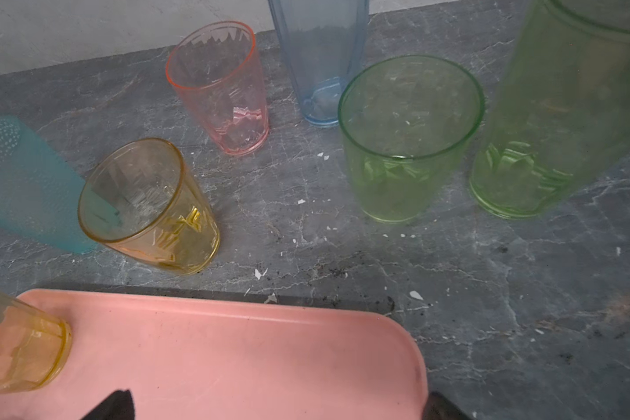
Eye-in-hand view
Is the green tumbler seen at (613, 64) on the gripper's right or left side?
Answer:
right
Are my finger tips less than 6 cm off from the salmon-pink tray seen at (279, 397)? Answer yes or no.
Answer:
no
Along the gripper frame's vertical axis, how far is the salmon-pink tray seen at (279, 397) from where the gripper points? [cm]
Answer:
down: 10.2 cm
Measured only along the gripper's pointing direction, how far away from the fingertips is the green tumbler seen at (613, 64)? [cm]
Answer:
about 7.1 cm
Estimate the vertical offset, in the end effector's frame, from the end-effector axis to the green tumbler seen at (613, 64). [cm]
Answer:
up: 9.2 cm
